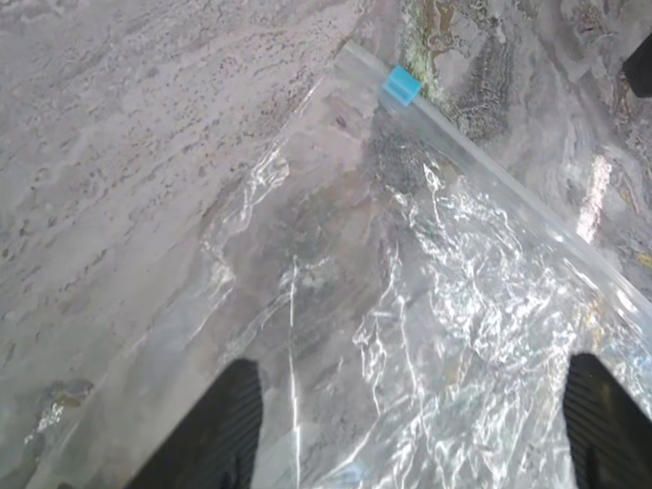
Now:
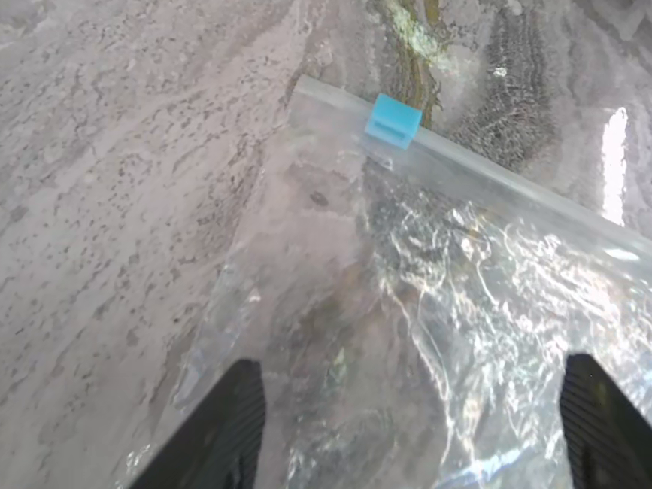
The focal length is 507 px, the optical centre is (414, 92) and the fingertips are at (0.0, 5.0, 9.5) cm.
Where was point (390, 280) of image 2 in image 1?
[374, 189]
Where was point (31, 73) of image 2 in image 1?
out of view
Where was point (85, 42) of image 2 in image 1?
out of view
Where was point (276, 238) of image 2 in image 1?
[308, 138]
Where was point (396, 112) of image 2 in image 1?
[406, 80]
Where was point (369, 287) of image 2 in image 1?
[359, 188]
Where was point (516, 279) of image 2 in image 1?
[458, 213]
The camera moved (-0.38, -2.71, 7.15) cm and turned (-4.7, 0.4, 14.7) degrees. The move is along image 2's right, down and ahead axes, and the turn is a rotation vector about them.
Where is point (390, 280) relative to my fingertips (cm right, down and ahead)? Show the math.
Match in image 1: (374, 189)
Lens distortion: small
Without the rotation = (374, 189) rotated by (4.7, -0.4, -14.7) degrees = (391, 154)
Parallax in y = 154 - 280 = -126 px
Pixels from centre = 154 - 92 = 62 px
Depth = (focal length * move down - pixels from centre * move ahead) / parallax = (507 * (-2.71) - 62 * 7.15) / (-126) = (-1373.97 - 443.3) / (-126) = -1817.27 / (-126) = 14.4 cm
Right of the camera ~ -0.7 cm
Down from the camera ~ 5.0 cm
From the fingertips = (right, down, depth) - fingertips = (-0.7, 5.0, 14.4) - (0.0, 5.0, 9.5) = (-0.7, 0.0, 4.9) cm
Would the fingertips close on that exact spot? no
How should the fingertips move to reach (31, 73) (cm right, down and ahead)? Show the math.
Match in image 1: out of view, so can't triangulate
Estimated depth ~ 14.0 cm
Right of the camera = (x - centre x) * depth / focal length = (31 - 414) * 14.0 / 507 = -10.6 cm
Down from the camera = (y - centre y) * depth / focal length = (73 - 92) * 14.0 / 507 = -0.5 cm
From the fingertips = (right, down, depth) - fingertips = (-10.6, -0.5, 14.0) - (0.0, 5.0, 9.5) = (-10.6, -5.5, 4.5) cm
Would the fingertips close on that exact spot? no
